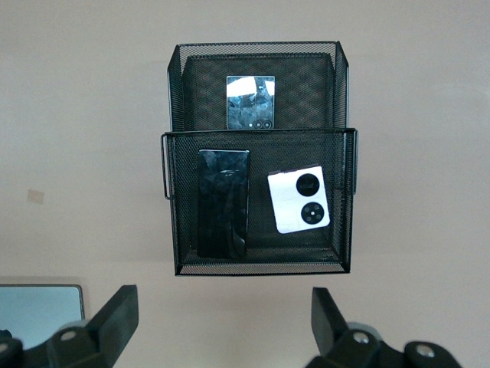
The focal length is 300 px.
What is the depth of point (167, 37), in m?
0.51
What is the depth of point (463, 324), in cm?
58.6
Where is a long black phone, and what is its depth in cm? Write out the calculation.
Pixel: (223, 202)
Edges: (223, 150), (223, 257)
Size in the image = 257 - 150 = 107 px
Physical size ≈ 15.2 cm
Depth = focal length * physical size / size in the image = 300 * 15.2 / 107 = 42.6 cm
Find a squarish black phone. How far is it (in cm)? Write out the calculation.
Pixel: (250, 103)
Edges: (227, 102), (273, 102)
Size in the image = 273 - 227 = 46 px
Physical size ≈ 8.2 cm
Depth = focal length * physical size / size in the image = 300 * 8.2 / 46 = 53.5 cm
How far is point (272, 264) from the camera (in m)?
0.43
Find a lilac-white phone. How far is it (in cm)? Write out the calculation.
Pixel: (299, 199)
Edges: (294, 170), (304, 230)
Size in the image = sqrt((304 - 294)^2 + (230 - 170)^2) = 61 px
Physical size ≈ 8.4 cm
Depth = focal length * physical size / size in the image = 300 * 8.4 / 61 = 41.3 cm
